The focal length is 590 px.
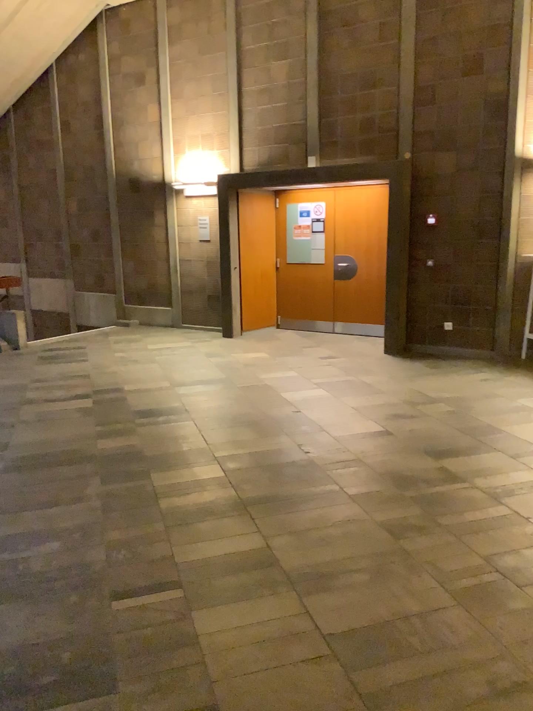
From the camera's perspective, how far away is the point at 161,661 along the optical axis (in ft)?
6.93

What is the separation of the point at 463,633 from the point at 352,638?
1.39 ft

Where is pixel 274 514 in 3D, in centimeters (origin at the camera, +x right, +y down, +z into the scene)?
(5, 90, 319)

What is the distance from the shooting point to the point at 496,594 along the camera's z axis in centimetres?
245

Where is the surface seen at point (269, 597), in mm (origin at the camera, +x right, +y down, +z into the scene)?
(16, 1042, 2461)

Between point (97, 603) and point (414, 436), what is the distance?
2636mm

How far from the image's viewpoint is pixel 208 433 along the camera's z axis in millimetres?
4418

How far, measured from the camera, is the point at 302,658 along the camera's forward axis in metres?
2.12

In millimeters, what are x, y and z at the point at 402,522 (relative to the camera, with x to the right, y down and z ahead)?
(714, 908, 3068)

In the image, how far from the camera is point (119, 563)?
8.95 ft

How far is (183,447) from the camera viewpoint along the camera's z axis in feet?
13.6

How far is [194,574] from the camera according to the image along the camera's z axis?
8.63 ft

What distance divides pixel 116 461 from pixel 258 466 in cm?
95

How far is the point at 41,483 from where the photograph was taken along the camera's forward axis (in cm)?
363

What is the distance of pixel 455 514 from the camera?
10.3ft

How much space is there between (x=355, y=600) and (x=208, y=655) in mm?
653

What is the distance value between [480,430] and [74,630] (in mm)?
3219
